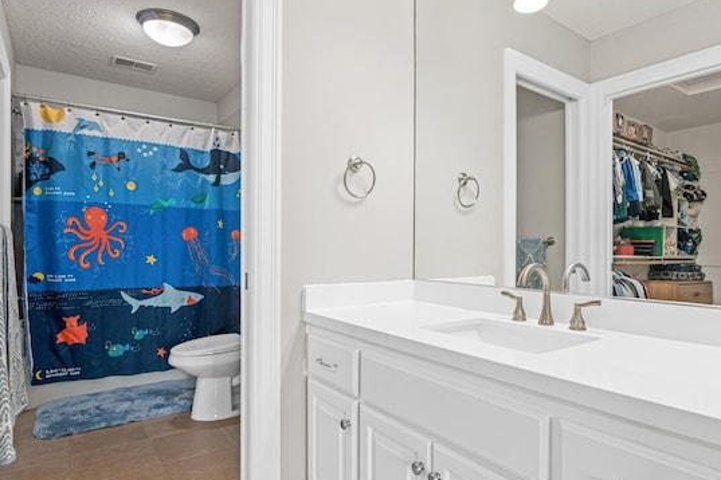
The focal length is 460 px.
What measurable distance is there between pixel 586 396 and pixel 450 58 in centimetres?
158

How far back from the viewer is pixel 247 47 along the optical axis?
5.51ft

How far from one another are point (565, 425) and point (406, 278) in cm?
122

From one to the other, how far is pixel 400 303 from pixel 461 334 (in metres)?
0.44

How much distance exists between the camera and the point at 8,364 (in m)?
2.41

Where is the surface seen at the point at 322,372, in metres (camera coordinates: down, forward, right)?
(0.47, 1.64, -0.13)

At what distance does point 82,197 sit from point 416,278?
2.37 m

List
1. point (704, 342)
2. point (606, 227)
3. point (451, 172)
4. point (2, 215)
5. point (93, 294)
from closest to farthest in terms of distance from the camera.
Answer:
point (704, 342), point (606, 227), point (451, 172), point (2, 215), point (93, 294)

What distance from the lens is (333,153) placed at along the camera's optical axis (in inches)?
72.0

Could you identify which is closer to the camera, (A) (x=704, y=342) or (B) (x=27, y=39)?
(A) (x=704, y=342)

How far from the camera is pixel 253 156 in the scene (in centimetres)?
166

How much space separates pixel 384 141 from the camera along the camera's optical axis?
1.98 meters

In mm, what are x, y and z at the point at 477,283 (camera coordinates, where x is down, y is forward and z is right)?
(174, 1805, 465)

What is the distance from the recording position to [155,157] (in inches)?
134

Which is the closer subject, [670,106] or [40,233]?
[670,106]

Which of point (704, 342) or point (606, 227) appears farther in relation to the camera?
point (606, 227)

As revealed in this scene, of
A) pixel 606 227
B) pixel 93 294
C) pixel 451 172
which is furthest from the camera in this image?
pixel 93 294

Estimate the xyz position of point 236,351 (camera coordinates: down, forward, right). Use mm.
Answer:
(703, 2891, -769)

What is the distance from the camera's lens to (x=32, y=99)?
2.95m

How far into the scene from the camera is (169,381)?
353cm

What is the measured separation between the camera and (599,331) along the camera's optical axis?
1.34 meters

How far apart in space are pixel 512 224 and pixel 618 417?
1005mm

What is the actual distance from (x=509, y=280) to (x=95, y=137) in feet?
9.45
